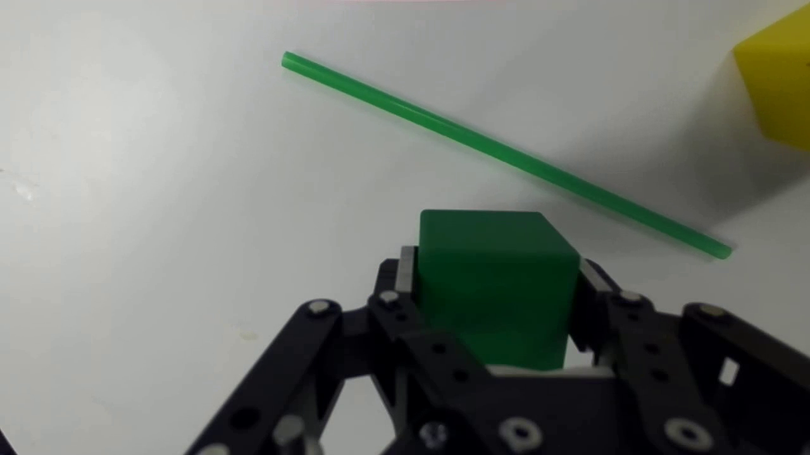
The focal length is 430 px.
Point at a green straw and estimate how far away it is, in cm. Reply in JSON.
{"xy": [506, 155], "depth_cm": 22.2}
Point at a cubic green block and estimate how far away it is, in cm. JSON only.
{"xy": [497, 292], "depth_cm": 14.8}
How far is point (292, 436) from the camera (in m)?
0.080
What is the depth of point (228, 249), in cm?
27.1
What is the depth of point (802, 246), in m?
0.226
